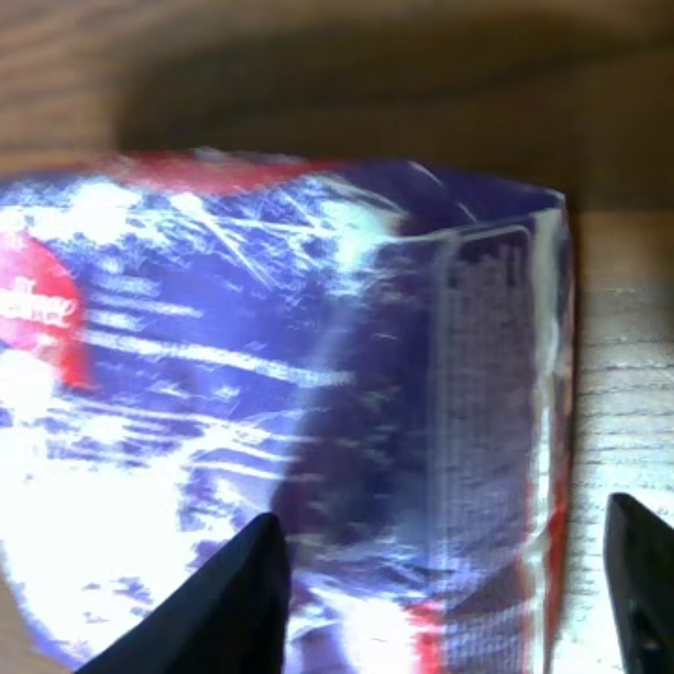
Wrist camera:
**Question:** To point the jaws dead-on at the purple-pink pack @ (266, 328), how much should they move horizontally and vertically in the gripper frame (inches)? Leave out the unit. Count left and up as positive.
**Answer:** 0.9, 1.4

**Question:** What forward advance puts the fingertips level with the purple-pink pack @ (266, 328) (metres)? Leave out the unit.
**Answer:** 0.006

